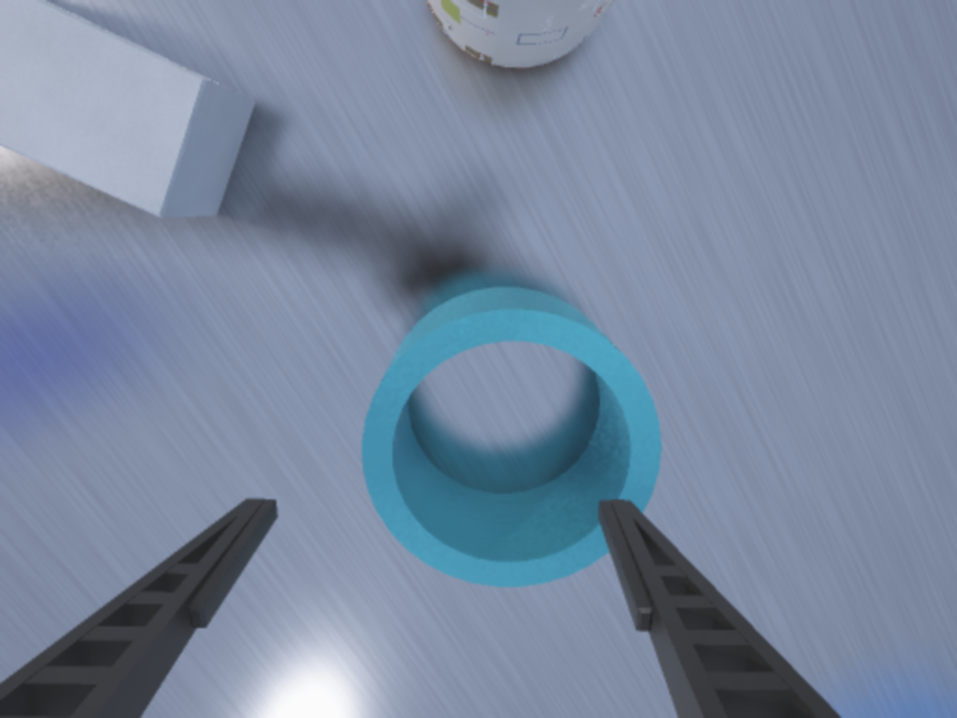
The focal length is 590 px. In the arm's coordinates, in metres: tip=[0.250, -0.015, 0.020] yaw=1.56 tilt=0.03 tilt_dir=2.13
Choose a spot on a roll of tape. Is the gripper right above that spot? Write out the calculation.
Roll of tape: pixel (516, 520)
Going straight down, the gripper lands at: (455, 356)
Error right in the picture ≈ 0.024 m
Error up in the picture ≈ -0.059 m
Picture right, in the arm's axes = (cos(yaw), sin(yaw)) = (cos(1.56), sin(1.56)) = (0.011, 1.000)
Picture up, in the arm's axes = (-sin(yaw), cos(yaw)) = (-1.000, 0.011)
Move = error right · picture right + error up · picture up = 0.024 · (0.011, 1.000) + (-0.059) · (-1.000, 0.011) = (0.059, 0.023) m
Goal = tip + move = (0.250, -0.015) + (0.059, 0.023) = (0.309, 0.008) m
Length of the move = √(0.059² + 0.023²) = 0.063 m
Lined up (within 0.02 m)? 0.063 ≥ 0.02, so no
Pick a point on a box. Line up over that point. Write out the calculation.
Box: pixel (114, 113)
Going straight down, the gripper lands at: (455, 356)
Error right in the picture ≈ -0.094 m
Error up in the picture ≈ 0.083 m
Picture right, in the arm's axes = (cos(yaw), sin(yaw)) = (cos(1.56), sin(1.56)) = (0.011, 1.000)
Picture up, in the arm's axes = (-sin(yaw), cos(yaw)) = (-1.000, 0.011)
Move = error right · picture right + error up · picture up = -0.094 · (0.011, 1.000) + 0.083 · (-1.000, 0.011) = (-0.084, -0.093) m
Goal = tip + move = (0.250, -0.015) + (-0.084, -0.093) = (0.166, -0.108) m
Length of the move = √((-0.084)² + (-0.093)²) = 0.125 m
Lined up already (within 0.02 m)? 0.125 ≥ 0.02, so no
